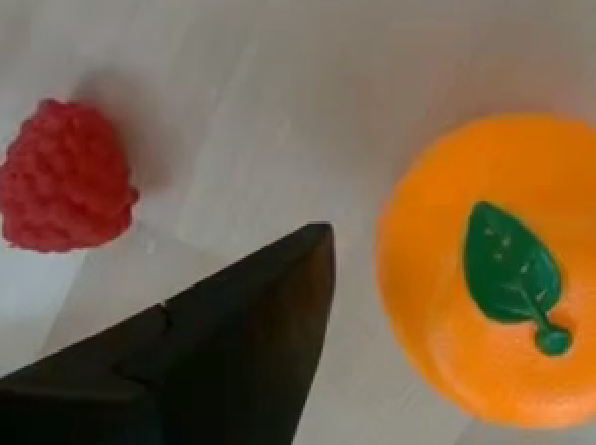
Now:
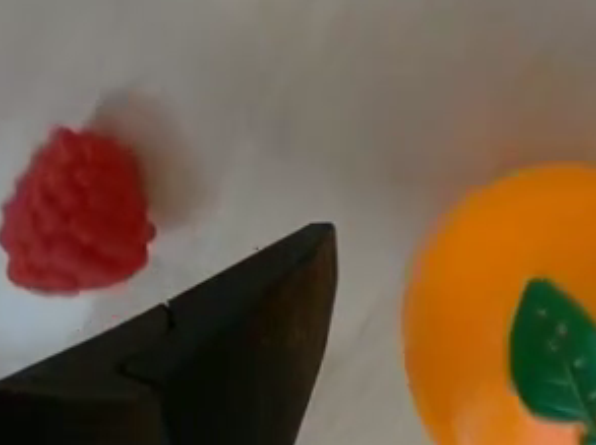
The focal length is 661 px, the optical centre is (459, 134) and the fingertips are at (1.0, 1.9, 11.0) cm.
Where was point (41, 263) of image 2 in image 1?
[37, 222]
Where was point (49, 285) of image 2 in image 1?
[45, 243]
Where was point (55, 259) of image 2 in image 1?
[50, 218]
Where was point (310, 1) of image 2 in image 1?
out of view
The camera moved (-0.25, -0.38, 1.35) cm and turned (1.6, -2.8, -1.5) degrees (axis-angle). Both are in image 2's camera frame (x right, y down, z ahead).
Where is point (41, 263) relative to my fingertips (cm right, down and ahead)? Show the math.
In image 1: (37, 222)
Lens distortion: small
Corrected for the turn = (37, 222) rotated by (-1.6, 2.8, 1.5) degrees = (77, 228)
Parallax in x = 77 - 41 = 36 px
Pixels from centre = 77 - 459 = -382 px
Depth = (focal length × move right - pixels from centre × move ahead) / parallax = (661 × (-0.25) - (-382) × 1.35) / 36 = (-165.25 - (-515.7)) / 36 = 350.45 / 36 = 9.7 cm
Right of the camera = (x - centre x) × depth / focal length = (41 - 459) × 9.7 / 661 = -6.1 cm
Down from the camera = (y - centre y) × depth / focal length = (263 - 134) × 9.7 / 661 = 1.9 cm
From the fingertips = (right, down, depth) - fingertips = (-6.1, 1.9, 9.7) - (1.0, 1.9, 11.0) = (-7.1, 0.0, -1.3) cm
If I closed now, would that point be between the fingertips? no
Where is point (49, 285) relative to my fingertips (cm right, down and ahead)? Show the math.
In image 1: (45, 243)
Lens distortion: small
Corrected for the turn = (45, 243) rotated by (-1.6, 2.8, 1.5) degrees = (84, 248)
Parallax in y = 248 - 285 = -37 px
Pixels from centre = 248 - 134 = 114 px
Depth = (focal length × move down - pixels from centre × move ahead) / parallax = (661 × (-0.38) - 114 × 1.35) / (-37) = (-251.18 - 153.9) / (-37) = -405.08 / (-37) = 10.9 cm
Right of the camera = (x - centre x) × depth / focal length = (49 - 459) × 10.9 / 661 = -6.8 cm
Down from the camera = (y - centre y) × depth / focal length = (285 - 134) × 10.9 / 661 = 2.5 cm
From the fingertips = (right, down, depth) - fingertips = (-6.8, 2.5, 10.9) - (1.0, 1.9, 11.0) = (-7.8, 0.6, -0.1) cm
If I closed now, would that point be between the fingertips? no
